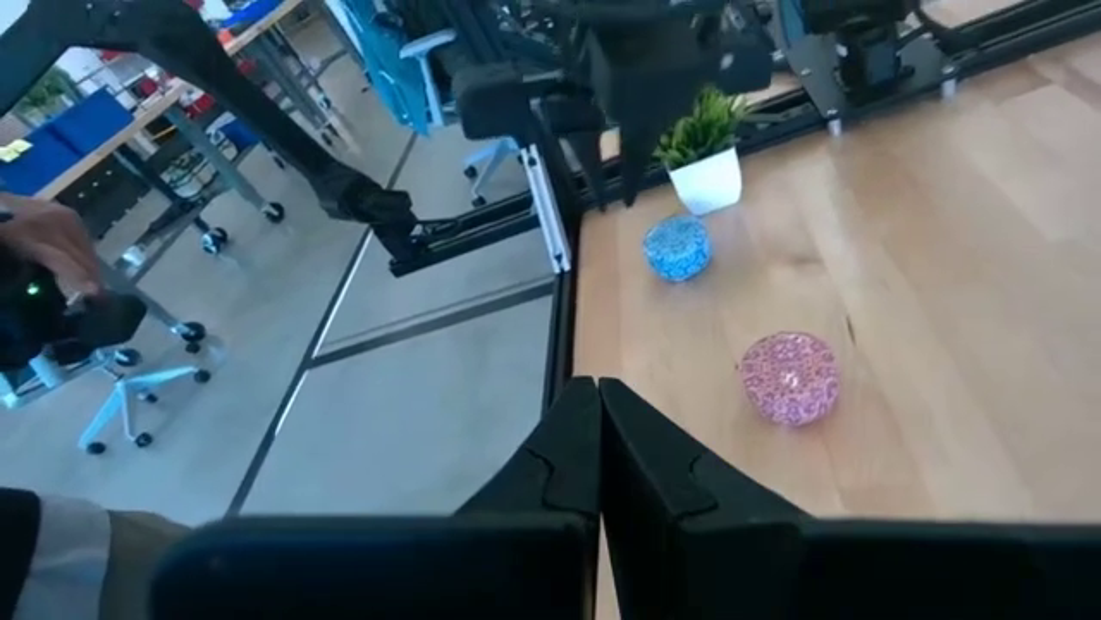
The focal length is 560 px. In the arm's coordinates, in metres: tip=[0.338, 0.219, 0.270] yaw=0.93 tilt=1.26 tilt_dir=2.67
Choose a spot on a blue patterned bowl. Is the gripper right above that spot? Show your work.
Blue patterned bowl: pixel (675, 243)
Where the gripper would land: below the image
Error right in the image: about -0.002 m
Error up in the image: about 0.368 m
Image right, in the arm's axes = (cos(yaw), sin(yaw)) = (cos(0.93), sin(0.93)) = (0.598, 0.802)
Image up, in the arm's axes = (-sin(yaw), cos(yaw)) = (-0.802, 0.598)
Move = error right * image right + error up * image up = -0.002 * (0.598, 0.802) + 0.368 * (-0.802, 0.598) = (-0.296, 0.218) m
Target = tip + move = (0.338, 0.219) + (-0.296, 0.218) = (0.042, 0.437) m
Length of the move = sqrt((-0.296)^2 + 0.218^2) = 0.368 m
Lined up (within 0.02 m)? 0.368 >= 0.02, so no
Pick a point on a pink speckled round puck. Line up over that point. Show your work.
Pink speckled round puck: pixel (788, 362)
Where the gripper would land: below the image
Error right in the image: about 0.048 m
Error up in the image: about 0.195 m
Image right, in the arm's axes = (cos(yaw), sin(yaw)) = (cos(0.93), sin(0.93)) = (0.598, 0.802)
Image up, in the arm's axes = (-sin(yaw), cos(yaw)) = (-0.802, 0.598)
Move = error right * image right + error up * image up = 0.048 * (0.598, 0.802) + 0.195 * (-0.802, 0.598) = (-0.128, 0.155) m
Target = tip + move = (0.338, 0.219) + (-0.128, 0.155) = (0.210, 0.374) m
Length of the move = sqrt((-0.128)^2 + 0.155^2) = 0.201 m
Lined up to begin with (within 0.02 m)? 0.201 >= 0.02, so no
